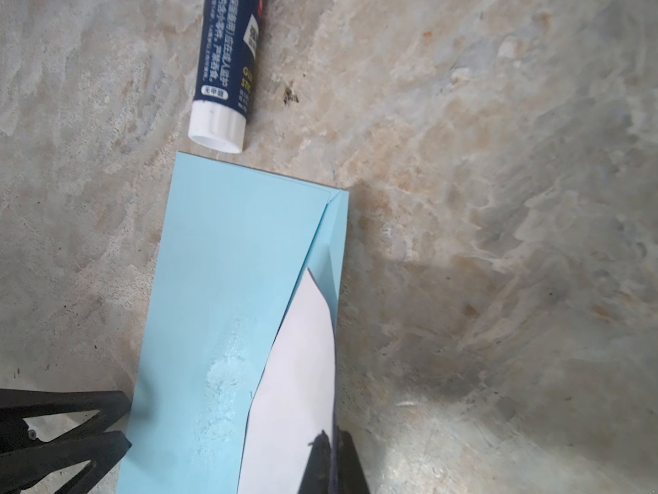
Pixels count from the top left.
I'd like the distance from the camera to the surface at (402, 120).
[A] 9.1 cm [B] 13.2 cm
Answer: B
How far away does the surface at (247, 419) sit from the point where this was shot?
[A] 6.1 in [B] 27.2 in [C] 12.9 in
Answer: A
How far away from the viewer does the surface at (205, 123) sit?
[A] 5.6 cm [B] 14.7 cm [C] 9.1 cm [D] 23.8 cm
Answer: B
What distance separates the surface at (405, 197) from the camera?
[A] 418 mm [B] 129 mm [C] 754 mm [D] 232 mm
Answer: B
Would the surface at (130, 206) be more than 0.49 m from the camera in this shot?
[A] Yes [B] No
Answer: B
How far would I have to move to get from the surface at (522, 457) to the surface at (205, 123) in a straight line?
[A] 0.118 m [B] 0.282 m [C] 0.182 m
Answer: C
